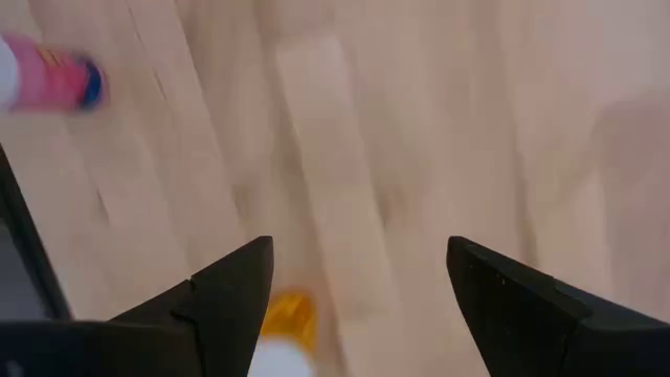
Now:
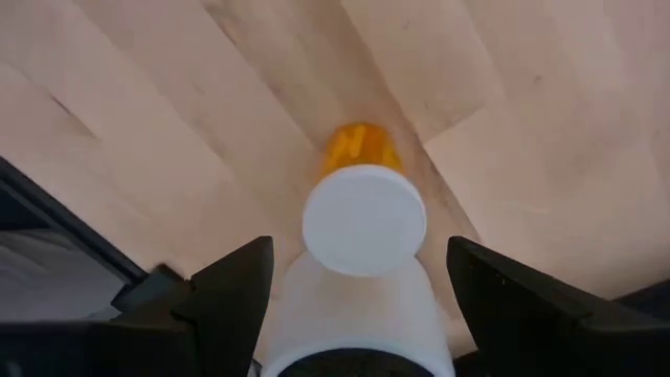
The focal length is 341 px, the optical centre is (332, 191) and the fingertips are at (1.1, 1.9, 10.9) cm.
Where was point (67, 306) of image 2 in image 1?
out of view
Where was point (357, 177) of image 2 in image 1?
[278, 350]
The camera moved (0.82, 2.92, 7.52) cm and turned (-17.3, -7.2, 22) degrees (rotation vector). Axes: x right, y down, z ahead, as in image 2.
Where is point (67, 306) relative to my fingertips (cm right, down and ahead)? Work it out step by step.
Match in image 1: out of view, so can't triangulate
Depth ≈ 23.7 cm
Right of the camera ≈ -18.7 cm
Down from the camera ≈ 8.1 cm
From the fingertips = (right, down, depth) - fingertips = (-18.7, 8.1, 23.7) - (1.1, 1.9, 10.9) = (-19.8, 6.2, 12.8) cm
If I closed now, would that point be between the fingertips? no
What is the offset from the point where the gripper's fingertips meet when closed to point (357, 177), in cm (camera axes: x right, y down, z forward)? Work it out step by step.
Match in image 1: (278, 350)
Lens distortion: small
With the camera's turn undone = (278, 350) rotated by (17.3, 7.2, -22) degrees = (362, 239)
Shift in y = 239 - 177 = 62 px
Pixels from centre = 239 - 191 = 48 px
Depth = (focal length * move down - pixels from centre * move ahead) / shift = (341 * 2.92 - 48 * 7.52) / 62 = (995.72 - 360.96) / 62 = 634.76 / 62 = 10.2 cm
Right of the camera = (x - centre x) * depth / focal length = (357 - 332) * 10.2 / 341 = 0.7 cm
Down from the camera = (y - centre y) * depth / focal length = (177 - 191) * 10.2 / 341 = -0.4 cm
From the fingertips = (right, down, depth) - fingertips = (0.7, -0.4, 10.2) - (1.1, 1.9, 10.9) = (-0.4, -2.3, -0.7) cm
If I closed now, would that point be between the fingertips? no
